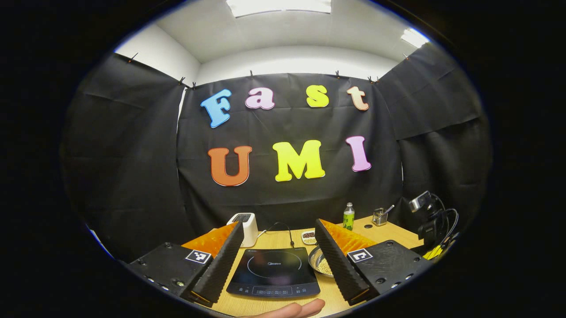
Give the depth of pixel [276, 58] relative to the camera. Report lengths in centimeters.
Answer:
Pixel [276, 58] lies at roughly 108.4 cm from the camera.
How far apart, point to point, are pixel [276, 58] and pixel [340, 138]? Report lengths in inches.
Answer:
A string stretched from pixel [276, 58] to pixel [340, 138] would measure 44.1 in.
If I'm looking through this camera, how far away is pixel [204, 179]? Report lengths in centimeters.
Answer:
Along the camera's viewing axis, pixel [204, 179] is 85.1 cm out.
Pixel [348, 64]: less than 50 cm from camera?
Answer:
no
